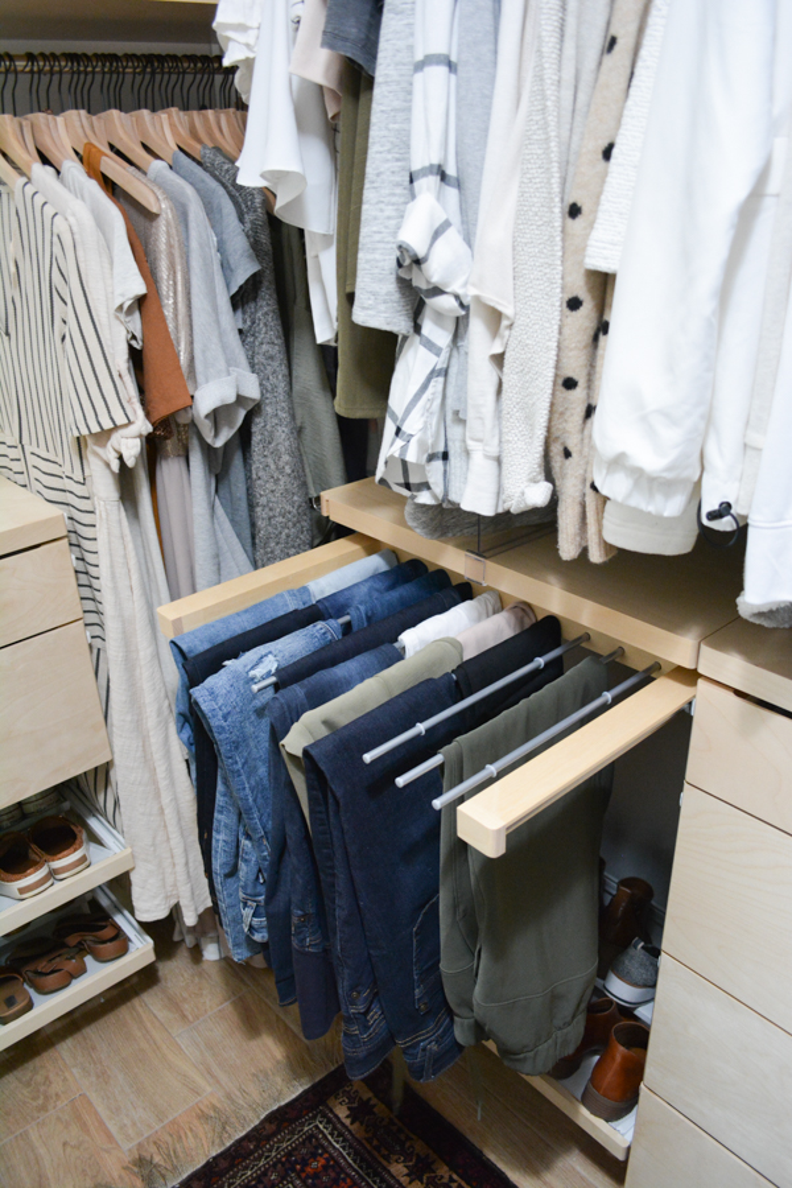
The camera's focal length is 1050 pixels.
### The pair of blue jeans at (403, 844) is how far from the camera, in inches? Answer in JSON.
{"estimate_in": 55.8}

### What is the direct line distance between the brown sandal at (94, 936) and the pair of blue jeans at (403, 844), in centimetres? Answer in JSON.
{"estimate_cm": 94.4}

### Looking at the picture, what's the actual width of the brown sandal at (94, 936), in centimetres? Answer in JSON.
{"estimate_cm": 7.8}

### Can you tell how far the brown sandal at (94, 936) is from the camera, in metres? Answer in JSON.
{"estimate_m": 2.061}

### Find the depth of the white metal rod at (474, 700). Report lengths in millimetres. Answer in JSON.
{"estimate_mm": 1391}

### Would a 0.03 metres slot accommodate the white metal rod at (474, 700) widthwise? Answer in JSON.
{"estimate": true}

